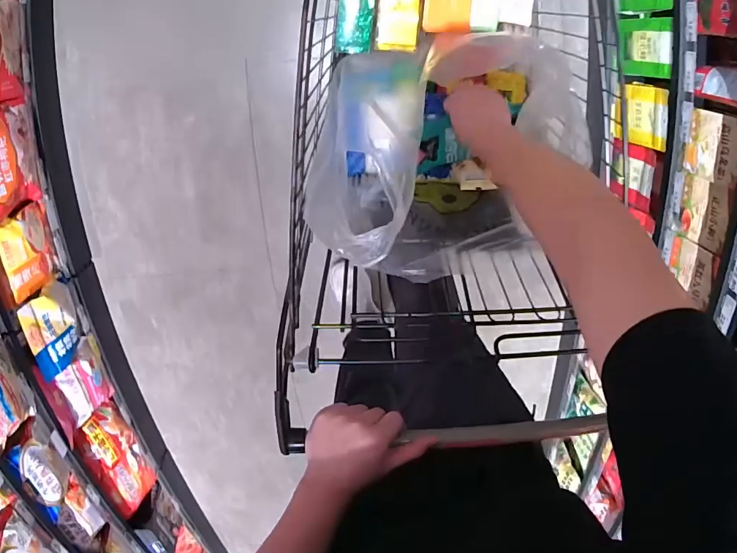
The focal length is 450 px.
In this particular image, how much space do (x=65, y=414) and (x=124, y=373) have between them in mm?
349

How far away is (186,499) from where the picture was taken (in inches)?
70.35

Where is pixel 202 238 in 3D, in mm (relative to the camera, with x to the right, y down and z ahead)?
(-497, -112, 1276)

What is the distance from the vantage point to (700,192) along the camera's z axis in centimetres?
75.6

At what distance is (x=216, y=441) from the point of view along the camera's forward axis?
5.497 ft

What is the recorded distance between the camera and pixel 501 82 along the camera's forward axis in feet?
2.285

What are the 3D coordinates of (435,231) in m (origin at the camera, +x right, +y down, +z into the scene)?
(0.104, -0.070, 0.694)

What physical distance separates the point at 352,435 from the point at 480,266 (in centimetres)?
27.3

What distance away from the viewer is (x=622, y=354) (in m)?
0.252

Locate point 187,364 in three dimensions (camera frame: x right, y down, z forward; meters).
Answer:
(-0.654, 0.311, 1.501)

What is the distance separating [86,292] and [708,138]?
1.753 metres

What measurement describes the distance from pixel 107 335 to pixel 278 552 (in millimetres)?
1311

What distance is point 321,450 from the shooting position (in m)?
0.457

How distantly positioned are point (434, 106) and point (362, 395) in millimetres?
587

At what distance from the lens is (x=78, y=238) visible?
1252 mm

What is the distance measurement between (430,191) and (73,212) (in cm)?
117.6

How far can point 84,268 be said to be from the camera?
4.111ft

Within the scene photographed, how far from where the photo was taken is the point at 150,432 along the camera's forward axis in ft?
5.201
